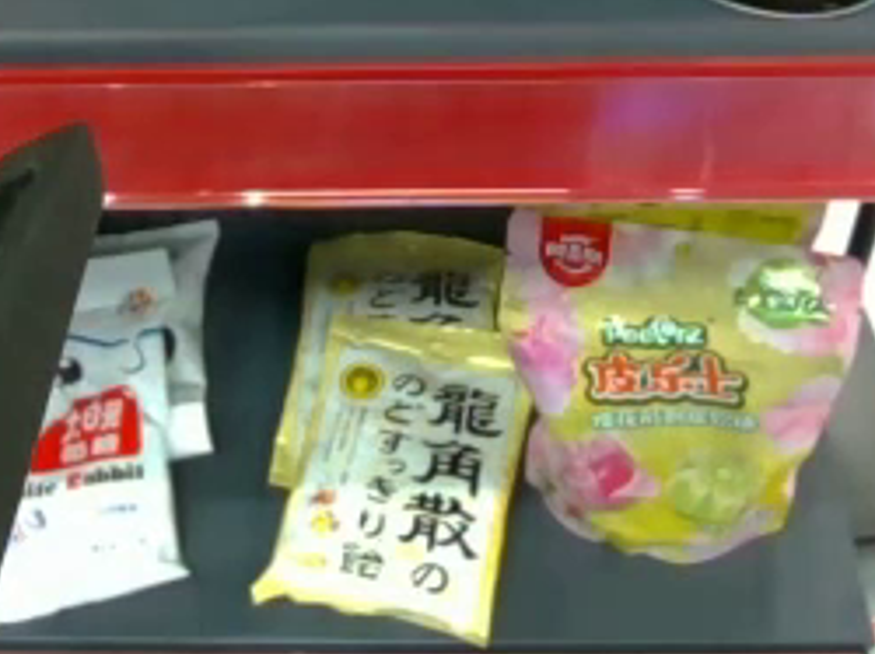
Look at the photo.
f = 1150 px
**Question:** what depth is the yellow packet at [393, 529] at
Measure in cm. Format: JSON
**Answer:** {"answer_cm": 67.0}

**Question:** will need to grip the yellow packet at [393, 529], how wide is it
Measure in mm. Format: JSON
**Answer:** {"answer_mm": 122}

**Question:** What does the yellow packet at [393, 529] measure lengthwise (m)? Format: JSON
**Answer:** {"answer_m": 0.186}

